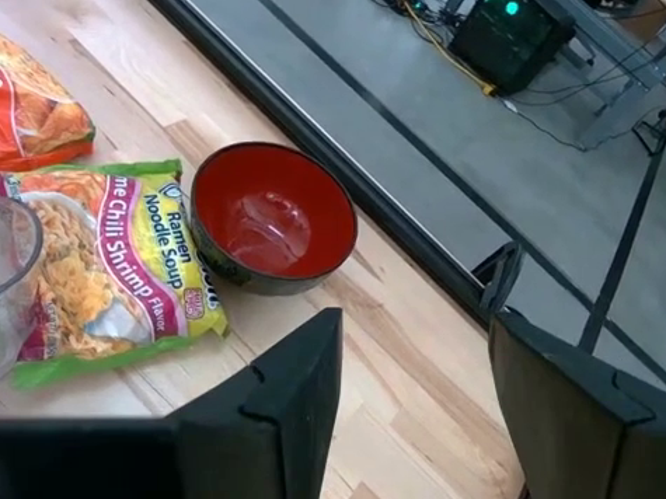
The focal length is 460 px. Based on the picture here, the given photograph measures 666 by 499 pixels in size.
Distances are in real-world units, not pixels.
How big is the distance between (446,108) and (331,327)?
8.086ft

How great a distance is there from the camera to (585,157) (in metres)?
2.696

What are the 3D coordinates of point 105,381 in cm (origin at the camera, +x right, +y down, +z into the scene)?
(-13.4, 7.9, 28.3)

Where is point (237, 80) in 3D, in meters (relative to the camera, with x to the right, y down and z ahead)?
(-0.093, -0.168, 0.465)

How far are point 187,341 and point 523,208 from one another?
2.127 meters

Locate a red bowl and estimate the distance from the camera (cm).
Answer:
(274, 217), 34.3 cm

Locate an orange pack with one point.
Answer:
[4, 96]

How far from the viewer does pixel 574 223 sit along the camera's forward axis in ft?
7.355

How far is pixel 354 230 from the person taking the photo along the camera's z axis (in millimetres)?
332

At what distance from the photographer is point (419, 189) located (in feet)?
6.291

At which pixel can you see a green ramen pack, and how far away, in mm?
[111, 264], 283 mm

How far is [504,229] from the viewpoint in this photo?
199.0 cm

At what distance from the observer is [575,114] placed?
2977 mm

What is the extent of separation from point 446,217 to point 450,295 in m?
1.506

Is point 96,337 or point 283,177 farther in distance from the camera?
point 283,177

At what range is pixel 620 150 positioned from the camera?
2.964m

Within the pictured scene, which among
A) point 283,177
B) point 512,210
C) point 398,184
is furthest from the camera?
point 512,210

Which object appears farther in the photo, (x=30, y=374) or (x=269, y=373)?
(x=30, y=374)

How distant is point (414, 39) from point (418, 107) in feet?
2.097

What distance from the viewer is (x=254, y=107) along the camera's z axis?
462mm
